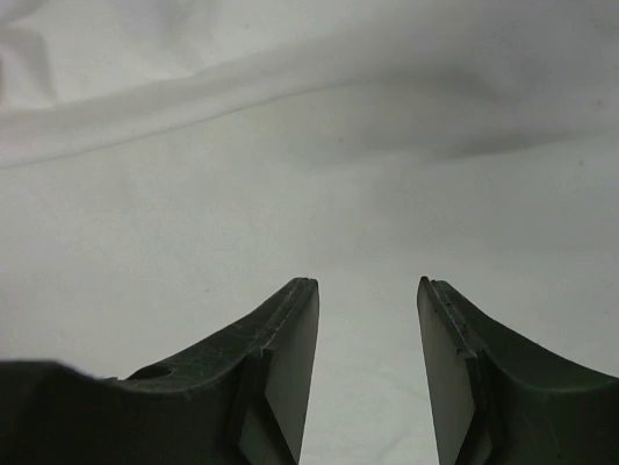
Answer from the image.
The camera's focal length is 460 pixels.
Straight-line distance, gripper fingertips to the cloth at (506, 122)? approximately 91 millimeters
